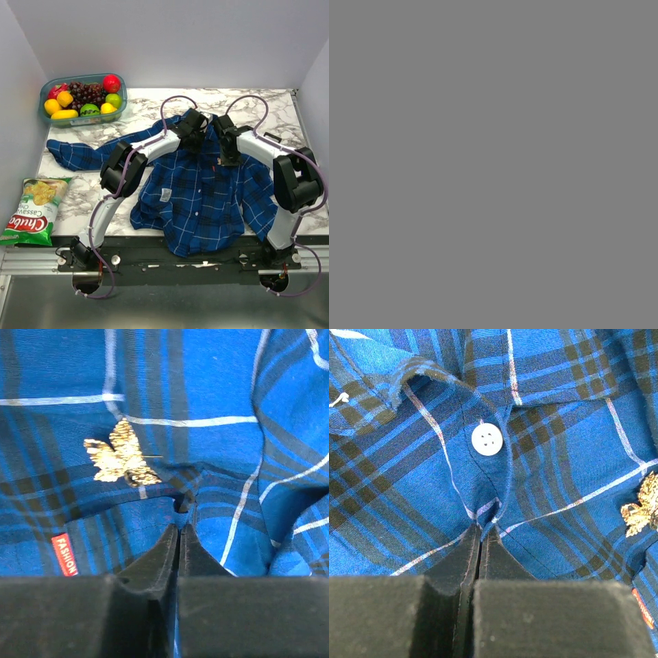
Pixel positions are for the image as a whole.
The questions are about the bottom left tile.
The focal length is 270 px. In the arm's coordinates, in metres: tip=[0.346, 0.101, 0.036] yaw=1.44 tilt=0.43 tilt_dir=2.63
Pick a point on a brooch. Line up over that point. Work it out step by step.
Brooch: at (122, 461)
Spot straight below the gripper: (178, 521)
Offset right in the picture ~ -0.027 m
Offset up in the picture ~ 0.039 m
Picture right, in the arm's axes = (cos(yaw), sin(yaw)) = (cos(1.44), sin(1.44)) = (0.130, 0.991)
Picture up, in the arm's axes = (-sin(yaw), cos(yaw)) = (-0.991, 0.130)
Move = offset right * picture right + offset up * picture up = -0.027 * (0.130, 0.991) + 0.039 * (-0.991, 0.130) = (-0.042, -0.022) m
Goal = tip + move = (0.346, 0.101) + (-0.042, -0.022) = (0.304, 0.079) m
Length of the move = sqrt((-0.042)**2 + (-0.022)**2) = 0.047 m
Lined up before the move (within 0.02 m)? 0.047 >= 0.02, so no
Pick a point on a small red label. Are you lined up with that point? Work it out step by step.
Small red label: at (65, 554)
Spot straight below the gripper: (178, 521)
Offset right in the picture ~ -0.063 m
Offset up in the picture ~ -0.008 m
Picture right, in the arm's axes = (cos(yaw), sin(yaw)) = (cos(1.44), sin(1.44)) = (0.130, 0.991)
Picture up, in the arm's axes = (-sin(yaw), cos(yaw)) = (-0.991, 0.130)
Move = offset right * picture right + offset up * picture up = -0.063 * (0.130, 0.991) + (-0.008) * (-0.991, 0.130) = (0.000, -0.063) m
Goal = tip + move = (0.346, 0.101) + (0.000, -0.063) = (0.346, 0.038) m
Length of the move = sqrt(0.000**2 + (-0.063)**2) = 0.063 m
Lined up (within 0.02 m)? 0.063 >= 0.02, so no
